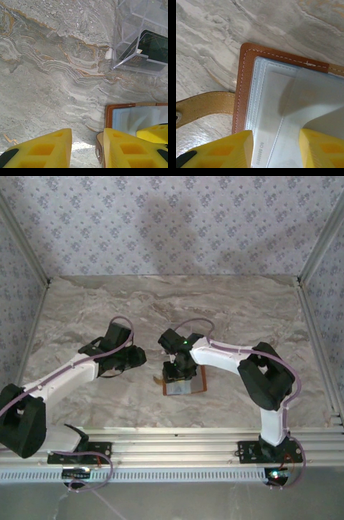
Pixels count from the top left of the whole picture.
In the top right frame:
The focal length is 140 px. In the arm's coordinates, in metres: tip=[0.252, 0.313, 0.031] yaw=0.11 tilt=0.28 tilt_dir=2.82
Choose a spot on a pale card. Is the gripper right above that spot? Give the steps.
Pale card: at (264, 142)
Going straight down, the gripper lands at: (279, 128)
Gap right in the image ~ -0.013 m
Gap up in the image ~ -0.016 m
Image right, in the arm's axes = (cos(yaw), sin(yaw)) = (cos(0.11), sin(0.11)) = (0.994, 0.110)
Image up, in the arm's axes = (-sin(yaw), cos(yaw)) = (-0.110, 0.994)
Move = gap right * image right + gap up * image up = -0.013 * (0.994, 0.110) + (-0.016) * (-0.110, 0.994) = (-0.011, -0.017) m
New position = tip + move = (0.252, 0.313) + (-0.011, -0.017) = (0.241, 0.296) m
Distance to move = sqrt((-0.011)**2 + (-0.017)**2) = 0.02025 m
Lined up (within 0.02 m)? 0.02025 >= 0.02, so no
